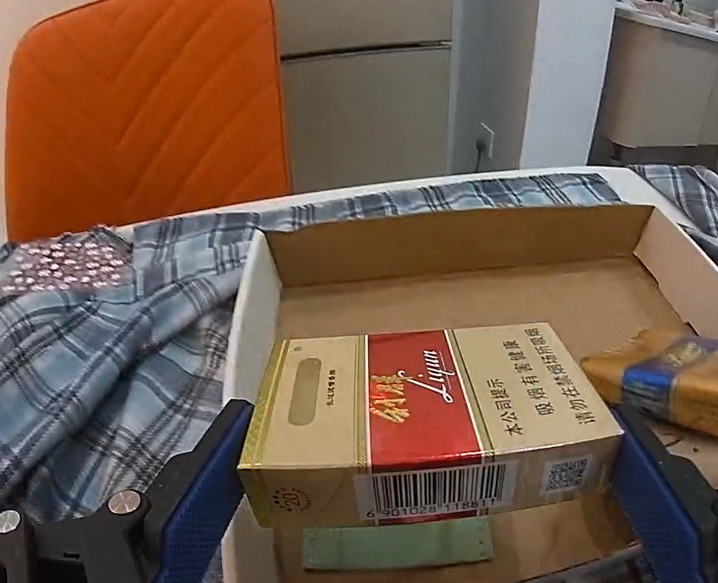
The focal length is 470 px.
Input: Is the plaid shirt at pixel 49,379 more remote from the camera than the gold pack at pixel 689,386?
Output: yes
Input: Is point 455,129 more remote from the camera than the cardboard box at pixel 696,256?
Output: yes
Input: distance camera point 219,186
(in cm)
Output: Looks like 39.5 centimetres.
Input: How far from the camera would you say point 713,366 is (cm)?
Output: That's 13.7 centimetres.
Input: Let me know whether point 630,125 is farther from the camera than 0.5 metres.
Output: yes
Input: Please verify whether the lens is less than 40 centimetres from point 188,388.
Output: yes
